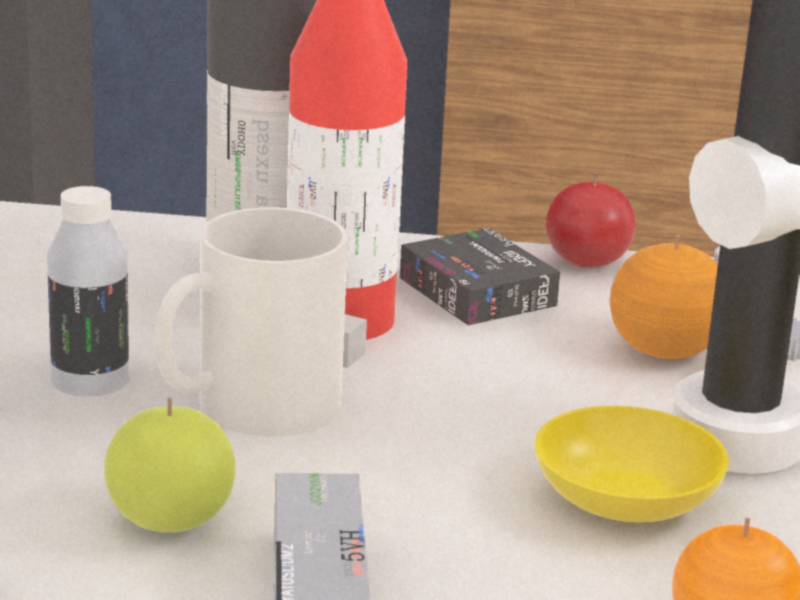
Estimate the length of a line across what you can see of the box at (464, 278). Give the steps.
Actual span ~ 9.6 cm
Opposite edges: (414, 288), (546, 263)
Span in the image = sqrt((546 - 414)**2 + (288 - 263)**2) = 134 px
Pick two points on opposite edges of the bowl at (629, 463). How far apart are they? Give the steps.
Actual span ~ 10.8 cm
Opposite edges: (539, 463), (728, 463)
Span in the image = 728 - 539 = 189 px
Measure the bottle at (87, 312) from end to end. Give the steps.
Actual span ~ 13.1 cm
Opposite edges: (85, 186), (89, 396)
Span in the image = sqrt((89 - 85)**2 + (396 - 186)**2) = 210 px
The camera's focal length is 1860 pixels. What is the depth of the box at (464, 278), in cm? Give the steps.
Distance from the camera = focal length * actual span / span in the image = 1860 * 9.6 / 134 = 133.3 cm
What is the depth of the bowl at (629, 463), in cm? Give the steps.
Distance from the camera = focal length * actual span / span in the image = 1860 * 10.8 / 189 = 106.3 cm
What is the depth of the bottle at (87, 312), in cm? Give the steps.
Distance from the camera = focal length * actual span / span in the image = 1860 * 13.1 / 210 = 116.0 cm
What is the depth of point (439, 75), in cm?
340.5
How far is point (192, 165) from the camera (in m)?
3.395
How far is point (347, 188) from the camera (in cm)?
120.4
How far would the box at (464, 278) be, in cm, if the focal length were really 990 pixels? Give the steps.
Distance from the camera = focal length * actual span / span in the image = 990 * 9.6 / 134 = 70.9 cm
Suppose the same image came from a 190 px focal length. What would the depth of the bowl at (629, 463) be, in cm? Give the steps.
Distance from the camera = focal length * actual span / span in the image = 190 * 10.8 / 189 = 10.9 cm
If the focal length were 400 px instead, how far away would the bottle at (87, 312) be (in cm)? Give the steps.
Distance from the camera = focal length * actual span / span in the image = 400 * 13.1 / 210 = 25.0 cm
